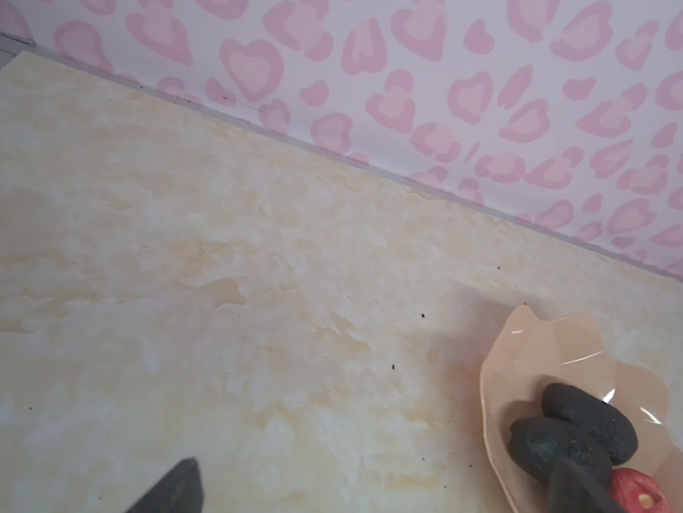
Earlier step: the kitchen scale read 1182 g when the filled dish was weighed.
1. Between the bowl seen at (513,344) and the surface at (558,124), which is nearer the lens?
the bowl seen at (513,344)
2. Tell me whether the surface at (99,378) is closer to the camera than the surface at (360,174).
yes
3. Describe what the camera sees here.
A cream, marble-look surface fills most of the view, with a few small dark specks scattered over it. A pale peach dish with a wavy rim sits at the lower right, holding two dark oval items and a red one. Behind the surface is a white covering with a pink print, and dark blurry gripper tips show at the bottom edge.
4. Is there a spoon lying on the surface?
No, there is no spoon in view.
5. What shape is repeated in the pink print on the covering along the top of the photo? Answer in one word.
Hearts
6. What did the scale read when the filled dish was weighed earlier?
The scale read 1182 g.
